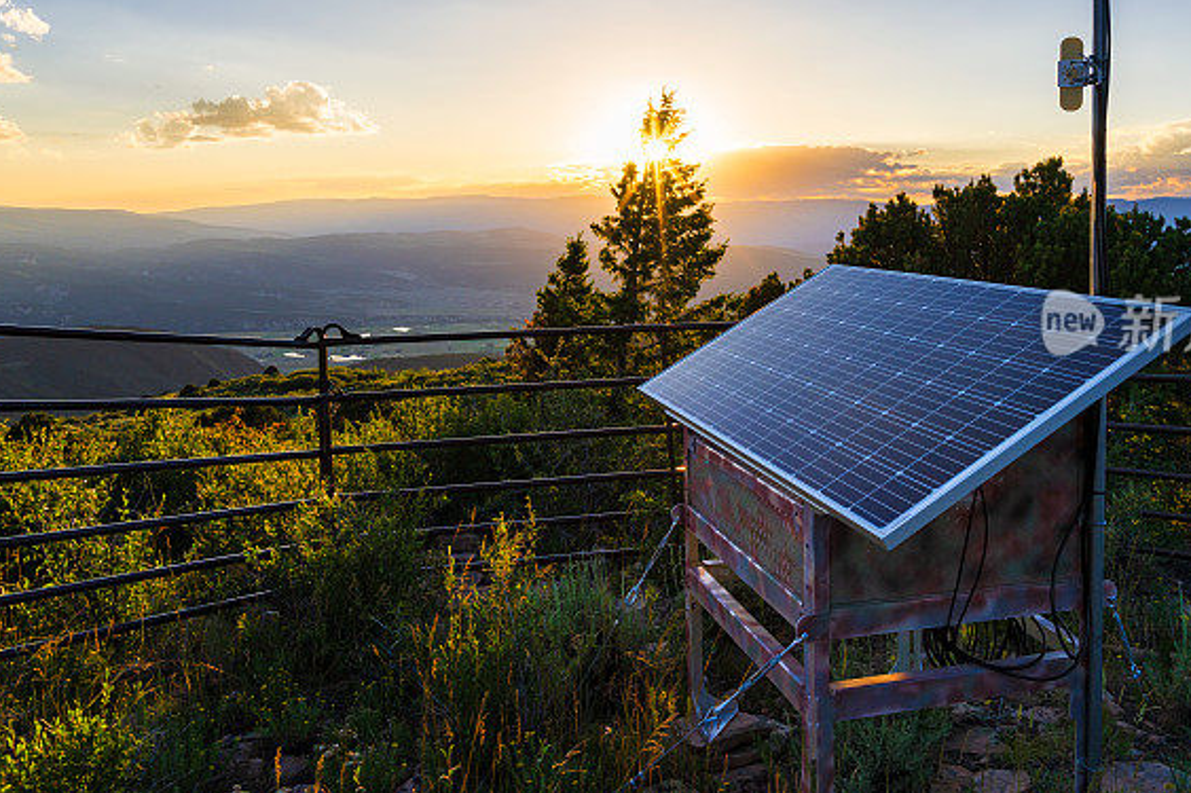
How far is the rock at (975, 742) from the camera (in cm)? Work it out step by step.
Edges: (945, 744), (1006, 748)
Real size ≈ 27.4 cm
Size in the image = √((1006 − 945)² + (748 − 744)²) = 61 px
Focal length ≈ 890 px
Distance = focal length × real size ÷ size in the image = 890 × 27.4 ÷ 61 = 399.8 cm
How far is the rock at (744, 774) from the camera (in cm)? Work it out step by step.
Edges: (721, 779), (768, 771)
Real size ≈ 20.0 cm
Size in the image = √((768 − 721)² + (779 − 771)²) = 48 px
Distance = focal length × real size ÷ size in the image = 890 × 20.0 ÷ 48 = 370.8 cm
